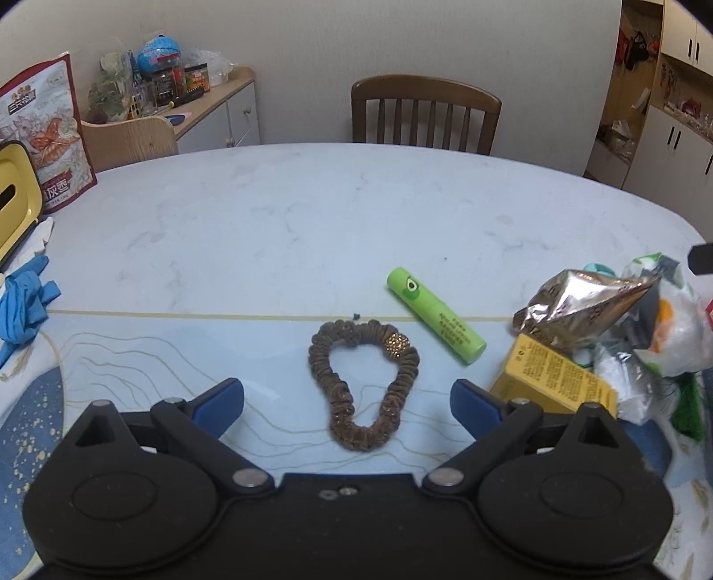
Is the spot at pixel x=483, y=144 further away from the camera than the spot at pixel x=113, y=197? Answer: yes
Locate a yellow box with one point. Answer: x=555, y=379
